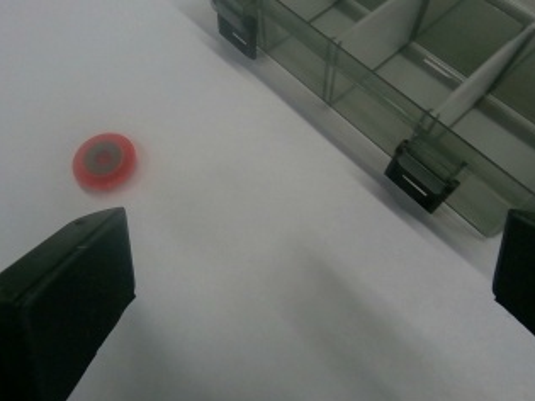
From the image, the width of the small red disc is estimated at 1.1 inches.
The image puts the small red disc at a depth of 6.7 inches.
